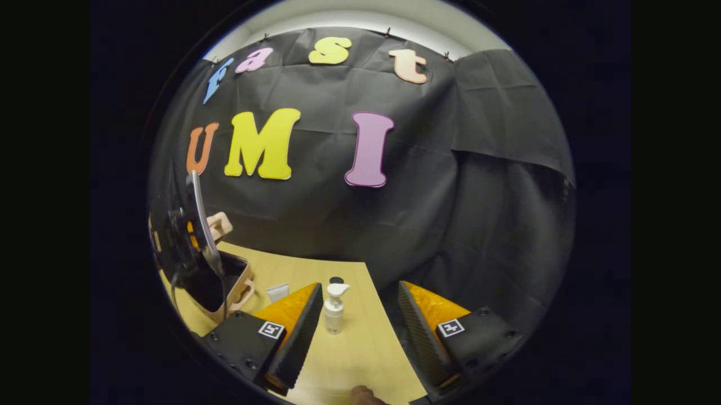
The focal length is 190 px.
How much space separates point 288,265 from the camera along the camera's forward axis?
706 mm

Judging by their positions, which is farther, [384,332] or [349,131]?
[349,131]

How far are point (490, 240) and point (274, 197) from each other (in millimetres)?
907

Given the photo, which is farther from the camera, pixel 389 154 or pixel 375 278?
pixel 375 278

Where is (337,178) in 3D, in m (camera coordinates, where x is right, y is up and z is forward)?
(-0.075, 0.184, 0.695)

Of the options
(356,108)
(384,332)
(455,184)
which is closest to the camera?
(384,332)

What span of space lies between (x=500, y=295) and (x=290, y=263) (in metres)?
0.899

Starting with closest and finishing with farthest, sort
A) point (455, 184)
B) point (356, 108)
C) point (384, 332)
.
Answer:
point (384, 332)
point (356, 108)
point (455, 184)

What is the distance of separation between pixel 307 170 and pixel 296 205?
161 mm

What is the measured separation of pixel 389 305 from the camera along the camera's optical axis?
3.235 ft

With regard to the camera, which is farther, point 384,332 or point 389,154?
point 389,154

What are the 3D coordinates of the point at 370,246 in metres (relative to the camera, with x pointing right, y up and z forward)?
(0.059, -0.132, 0.821)

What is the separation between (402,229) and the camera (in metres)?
0.822

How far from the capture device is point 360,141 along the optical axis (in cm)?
65.6

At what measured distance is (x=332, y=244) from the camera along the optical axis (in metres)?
0.788

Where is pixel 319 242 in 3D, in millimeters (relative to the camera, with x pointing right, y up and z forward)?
(-163, -110, 777)

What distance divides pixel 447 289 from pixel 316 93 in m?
1.186

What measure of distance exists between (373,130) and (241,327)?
75.4cm

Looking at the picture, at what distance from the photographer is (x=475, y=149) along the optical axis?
0.635 m

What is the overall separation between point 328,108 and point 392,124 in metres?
0.264

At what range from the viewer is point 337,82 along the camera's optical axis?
0.564 m

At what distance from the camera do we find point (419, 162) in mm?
740

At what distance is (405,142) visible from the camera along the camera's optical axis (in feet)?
2.270
